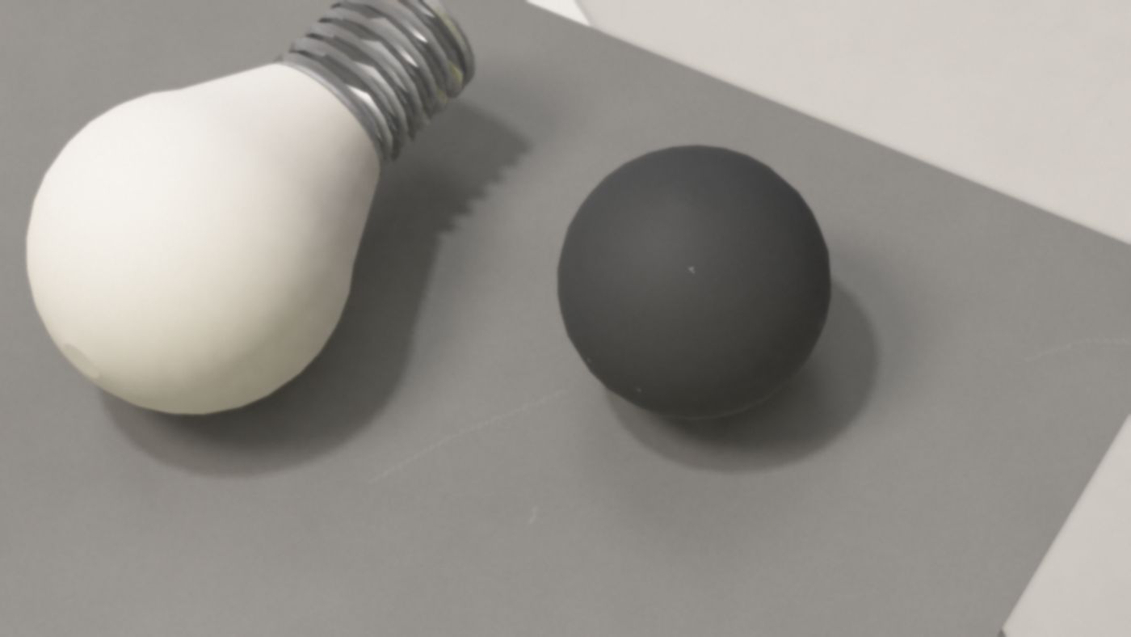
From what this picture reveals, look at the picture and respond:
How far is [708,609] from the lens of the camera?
434mm

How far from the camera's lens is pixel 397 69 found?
0.461m

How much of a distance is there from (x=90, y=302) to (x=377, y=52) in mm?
65

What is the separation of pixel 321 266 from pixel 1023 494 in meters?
0.114

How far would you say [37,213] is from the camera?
441 millimetres

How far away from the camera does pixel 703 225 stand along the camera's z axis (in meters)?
0.424

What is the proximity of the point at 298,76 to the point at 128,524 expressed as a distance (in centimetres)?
7.6

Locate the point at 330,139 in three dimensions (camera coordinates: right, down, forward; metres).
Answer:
(-0.037, -0.028, 0.447)

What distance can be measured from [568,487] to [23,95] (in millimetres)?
133

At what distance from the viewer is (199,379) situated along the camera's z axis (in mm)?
436

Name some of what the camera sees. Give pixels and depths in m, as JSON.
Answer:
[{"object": "bulb", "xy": [234, 208], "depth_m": 0.429}]

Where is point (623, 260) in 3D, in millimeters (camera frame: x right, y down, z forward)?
(9, -9, 426)

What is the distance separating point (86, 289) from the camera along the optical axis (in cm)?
43.1

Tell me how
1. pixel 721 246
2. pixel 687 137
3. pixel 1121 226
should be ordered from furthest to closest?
pixel 1121 226
pixel 687 137
pixel 721 246

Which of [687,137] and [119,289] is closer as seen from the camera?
[119,289]

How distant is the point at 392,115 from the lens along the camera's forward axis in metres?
0.462

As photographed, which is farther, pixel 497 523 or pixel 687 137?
pixel 687 137

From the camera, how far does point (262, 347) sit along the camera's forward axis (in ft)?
1.430
